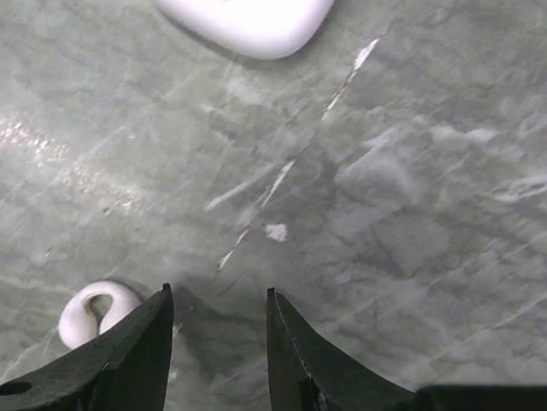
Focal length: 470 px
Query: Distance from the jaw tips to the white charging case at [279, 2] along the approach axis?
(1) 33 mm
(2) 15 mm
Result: 1
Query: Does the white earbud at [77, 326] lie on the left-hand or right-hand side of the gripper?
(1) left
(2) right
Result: 1
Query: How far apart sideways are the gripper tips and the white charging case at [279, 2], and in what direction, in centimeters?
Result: right by 1.6 cm
